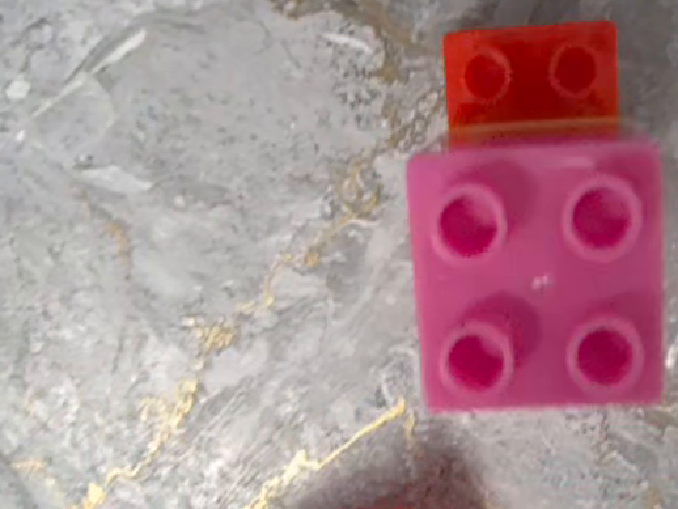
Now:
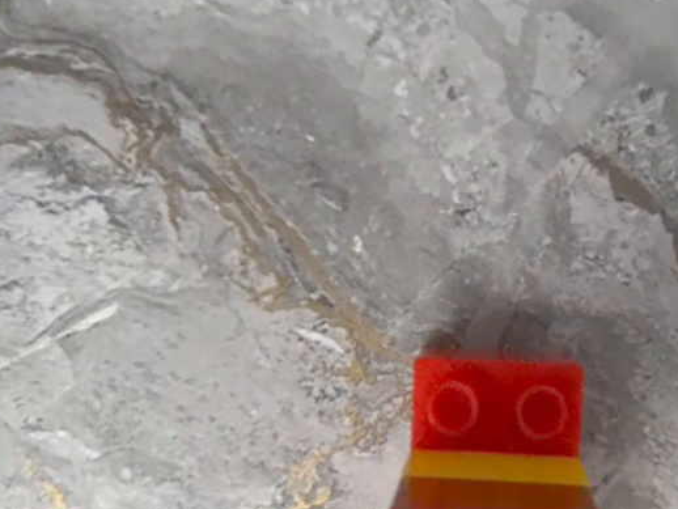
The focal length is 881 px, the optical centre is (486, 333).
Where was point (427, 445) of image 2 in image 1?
[463, 120]
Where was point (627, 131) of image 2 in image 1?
out of view
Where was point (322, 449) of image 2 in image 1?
[363, 155]
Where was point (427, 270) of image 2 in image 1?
out of view
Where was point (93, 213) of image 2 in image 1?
out of view
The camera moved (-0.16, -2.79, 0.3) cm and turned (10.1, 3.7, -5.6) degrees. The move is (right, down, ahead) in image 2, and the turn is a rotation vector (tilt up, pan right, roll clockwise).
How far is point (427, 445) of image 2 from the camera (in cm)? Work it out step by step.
In image 1: (463, 120)
Lens distortion: small, but non-square pixels can throw off triangulation
Depth ≈ 16.1 cm
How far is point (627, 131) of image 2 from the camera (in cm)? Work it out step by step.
In image 1: out of view, so can't triangulate
Depth ≈ 17.9 cm
